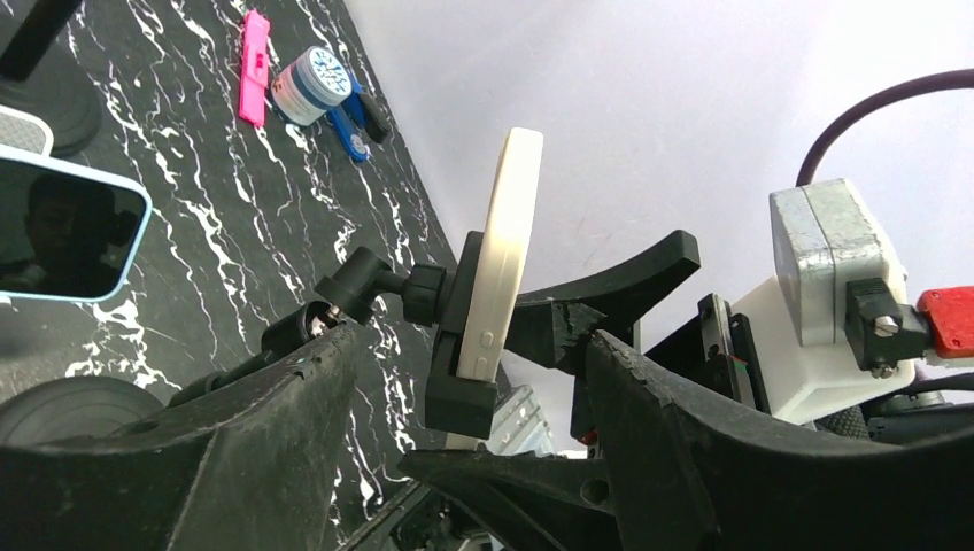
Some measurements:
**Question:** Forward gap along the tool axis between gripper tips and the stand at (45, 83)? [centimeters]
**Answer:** about 24.7 centimeters

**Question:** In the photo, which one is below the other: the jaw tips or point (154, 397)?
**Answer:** point (154, 397)

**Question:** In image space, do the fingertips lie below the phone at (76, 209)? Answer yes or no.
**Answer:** yes

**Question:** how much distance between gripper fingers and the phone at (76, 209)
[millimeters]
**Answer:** about 235 millimeters

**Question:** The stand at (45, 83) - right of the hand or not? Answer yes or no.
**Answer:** no

